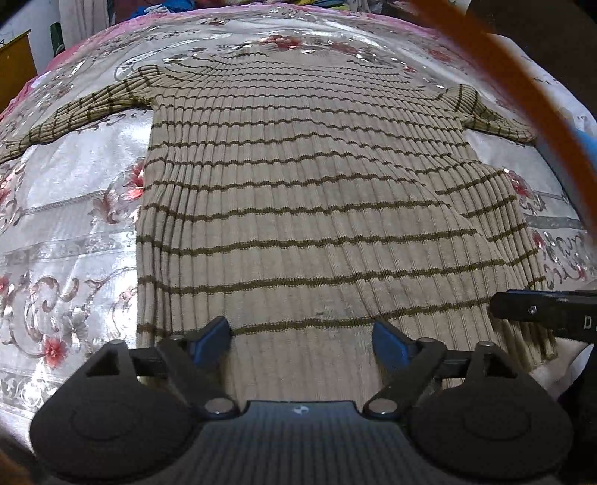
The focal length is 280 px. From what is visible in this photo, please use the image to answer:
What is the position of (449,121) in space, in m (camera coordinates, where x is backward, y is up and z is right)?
(-0.290, 0.177, 0.191)

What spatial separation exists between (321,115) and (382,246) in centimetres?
15.7

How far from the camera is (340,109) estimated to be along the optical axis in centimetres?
26.5

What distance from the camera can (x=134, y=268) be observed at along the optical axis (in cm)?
16.5

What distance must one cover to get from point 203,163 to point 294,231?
10.4cm

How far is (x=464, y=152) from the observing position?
0.871 ft

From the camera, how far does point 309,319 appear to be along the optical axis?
0.518ft

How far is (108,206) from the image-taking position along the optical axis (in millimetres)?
186

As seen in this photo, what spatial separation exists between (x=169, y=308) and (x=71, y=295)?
3.41 inches

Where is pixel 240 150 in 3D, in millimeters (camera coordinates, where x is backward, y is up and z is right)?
(-227, 95, -53)

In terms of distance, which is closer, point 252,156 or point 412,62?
point 252,156

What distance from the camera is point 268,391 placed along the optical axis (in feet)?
0.450

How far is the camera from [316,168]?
21.8 centimetres

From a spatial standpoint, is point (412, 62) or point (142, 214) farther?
point (412, 62)

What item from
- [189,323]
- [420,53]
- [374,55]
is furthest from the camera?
[420,53]

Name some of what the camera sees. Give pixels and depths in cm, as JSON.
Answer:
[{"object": "beige striped sweater", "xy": [299, 209], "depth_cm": 19.7}]

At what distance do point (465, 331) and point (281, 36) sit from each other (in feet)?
2.053

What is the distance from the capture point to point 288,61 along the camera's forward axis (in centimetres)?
35.1
